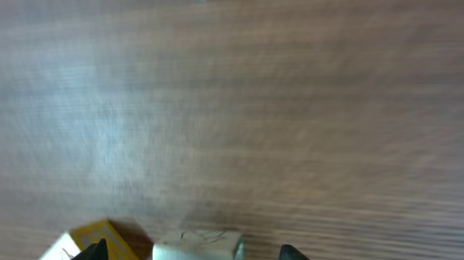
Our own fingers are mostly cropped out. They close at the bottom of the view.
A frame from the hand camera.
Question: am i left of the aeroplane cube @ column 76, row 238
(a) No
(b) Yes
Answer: (a) No

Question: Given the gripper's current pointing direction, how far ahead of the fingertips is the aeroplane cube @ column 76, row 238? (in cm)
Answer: 2.6 centimetres.

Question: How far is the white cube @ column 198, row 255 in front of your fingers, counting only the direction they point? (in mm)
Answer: 11 millimetres.

